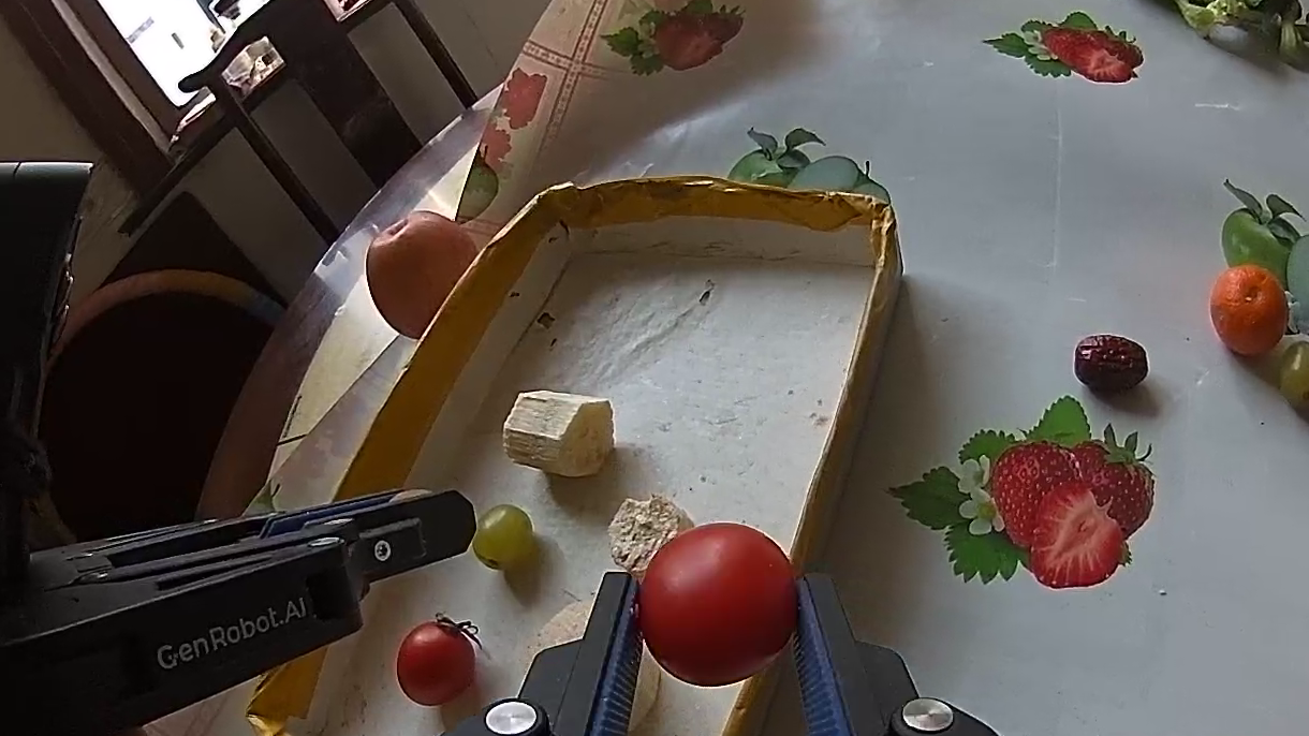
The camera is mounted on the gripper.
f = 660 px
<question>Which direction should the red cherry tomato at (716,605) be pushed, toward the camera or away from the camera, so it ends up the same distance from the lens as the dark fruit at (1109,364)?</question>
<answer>away from the camera</answer>
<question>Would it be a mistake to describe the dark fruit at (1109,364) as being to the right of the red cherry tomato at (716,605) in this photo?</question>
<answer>no</answer>
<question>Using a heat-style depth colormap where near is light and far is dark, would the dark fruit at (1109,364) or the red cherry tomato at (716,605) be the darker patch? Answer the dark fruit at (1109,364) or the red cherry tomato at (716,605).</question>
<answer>the dark fruit</answer>
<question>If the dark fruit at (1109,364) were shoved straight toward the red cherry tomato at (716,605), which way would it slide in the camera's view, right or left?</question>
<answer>left</answer>
